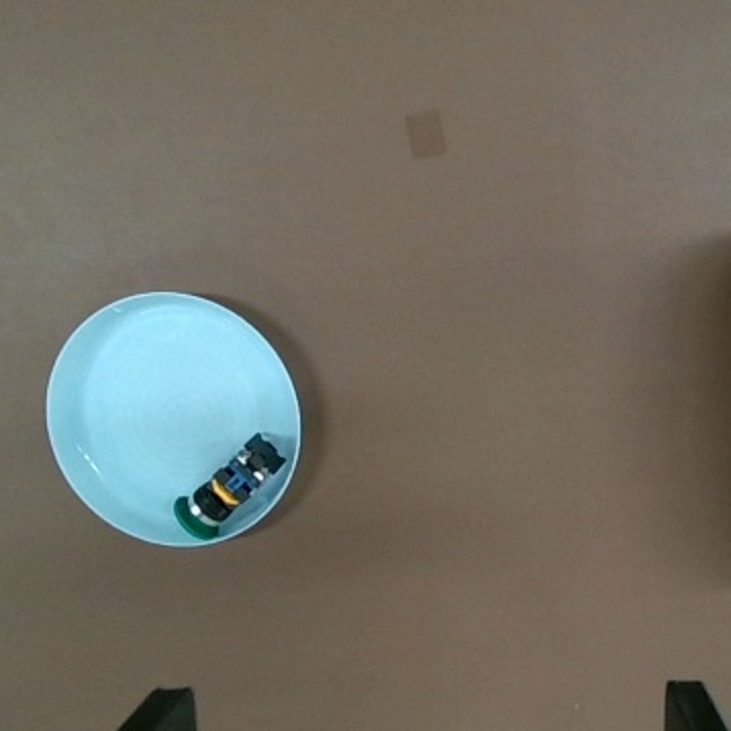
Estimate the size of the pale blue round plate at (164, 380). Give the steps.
True size ≈ 18.3 cm
Edges: (47, 419), (299, 419)
Size in the image = 299 - 47 = 252 px
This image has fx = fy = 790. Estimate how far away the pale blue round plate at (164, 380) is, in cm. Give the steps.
Depth = focal length * true size / size in the image = 790 * 18.3 / 252 = 57.4 cm
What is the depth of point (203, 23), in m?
0.530
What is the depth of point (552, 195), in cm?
53.8
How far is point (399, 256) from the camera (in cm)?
55.0
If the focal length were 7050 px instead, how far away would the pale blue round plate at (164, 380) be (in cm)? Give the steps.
Depth = focal length * true size / size in the image = 7050 * 18.3 / 252 = 512.0 cm
